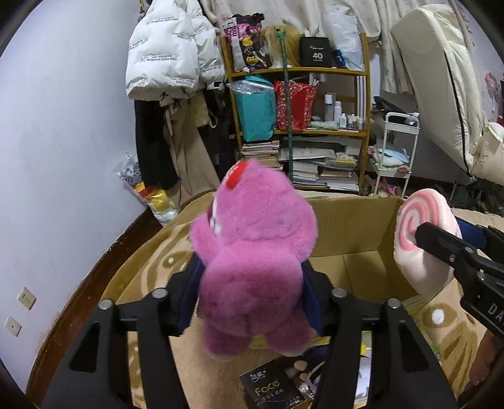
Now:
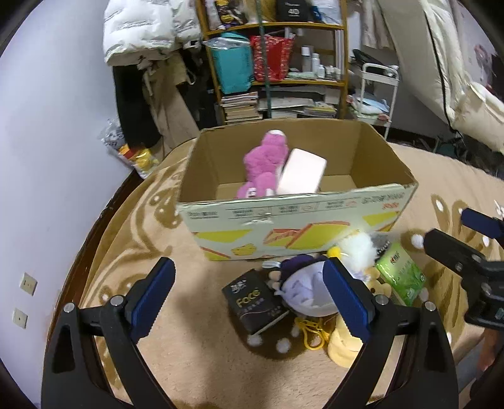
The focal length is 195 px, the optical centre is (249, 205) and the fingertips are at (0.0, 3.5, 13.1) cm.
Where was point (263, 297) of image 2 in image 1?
[282, 388]
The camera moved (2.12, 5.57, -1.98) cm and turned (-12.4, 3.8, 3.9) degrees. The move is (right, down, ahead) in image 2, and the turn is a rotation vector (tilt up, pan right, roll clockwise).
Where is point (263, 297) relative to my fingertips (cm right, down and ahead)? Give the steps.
In image 1: (282, 388)
Lens distortion: too large to triangulate
Estimated depth ≈ 18.8 cm
Right of the camera ≈ 1.5 cm
Down from the camera ≈ 9.7 cm
From the fingertips = (right, down, depth) - fingertips = (1.5, 9.7, 18.8) - (0.0, 3.5, 13.1) = (1.5, 6.2, 5.7) cm
Would closing now pinch that exact spot? no
